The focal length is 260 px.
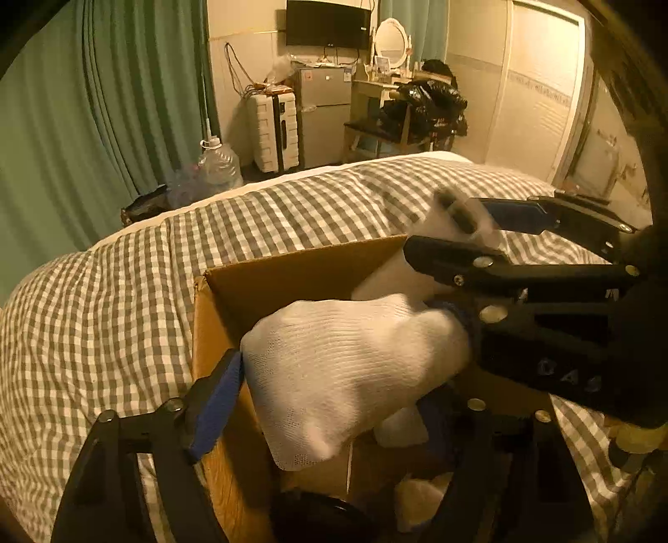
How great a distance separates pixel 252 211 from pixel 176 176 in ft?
5.634

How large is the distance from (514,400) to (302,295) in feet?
0.567

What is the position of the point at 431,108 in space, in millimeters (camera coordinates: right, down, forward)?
(549, -901, 1005)

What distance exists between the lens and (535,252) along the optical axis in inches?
9.77

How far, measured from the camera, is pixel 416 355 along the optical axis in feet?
0.267

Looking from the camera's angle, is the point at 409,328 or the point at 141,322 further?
the point at 141,322

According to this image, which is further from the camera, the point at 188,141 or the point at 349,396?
the point at 188,141

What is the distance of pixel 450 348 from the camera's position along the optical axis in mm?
80

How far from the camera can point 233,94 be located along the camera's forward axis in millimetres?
1468

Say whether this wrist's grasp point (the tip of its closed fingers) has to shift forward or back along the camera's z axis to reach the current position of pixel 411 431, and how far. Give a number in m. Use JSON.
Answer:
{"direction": "forward", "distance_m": 0.030}

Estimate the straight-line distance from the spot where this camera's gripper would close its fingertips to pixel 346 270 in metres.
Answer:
0.065

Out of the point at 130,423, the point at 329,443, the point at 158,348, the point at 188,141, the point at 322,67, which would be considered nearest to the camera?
the point at 130,423

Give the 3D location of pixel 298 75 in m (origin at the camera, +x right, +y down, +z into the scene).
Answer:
(-0.173, -1.393, 1.284)

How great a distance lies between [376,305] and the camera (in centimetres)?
10.3

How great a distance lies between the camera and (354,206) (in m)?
0.312

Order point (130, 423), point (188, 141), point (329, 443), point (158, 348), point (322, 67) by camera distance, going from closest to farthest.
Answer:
point (130, 423) < point (329, 443) < point (158, 348) < point (322, 67) < point (188, 141)

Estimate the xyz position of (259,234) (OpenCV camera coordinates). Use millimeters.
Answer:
(-77, -58, 294)

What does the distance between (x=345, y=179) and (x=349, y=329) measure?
31.6 cm

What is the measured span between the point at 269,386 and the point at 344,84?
199.8 cm

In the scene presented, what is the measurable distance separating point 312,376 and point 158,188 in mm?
2271

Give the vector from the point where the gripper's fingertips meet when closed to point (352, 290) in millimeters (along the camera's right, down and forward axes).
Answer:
(21, -30, 63)

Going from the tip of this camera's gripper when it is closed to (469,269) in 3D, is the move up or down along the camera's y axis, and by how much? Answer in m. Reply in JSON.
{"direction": "up", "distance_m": 0.040}

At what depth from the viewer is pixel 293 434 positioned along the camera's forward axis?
0.086 metres

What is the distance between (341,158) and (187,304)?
76.87 inches

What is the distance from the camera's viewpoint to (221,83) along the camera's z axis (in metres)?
1.365

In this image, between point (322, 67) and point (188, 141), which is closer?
point (322, 67)

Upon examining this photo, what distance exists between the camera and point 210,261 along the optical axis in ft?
0.919
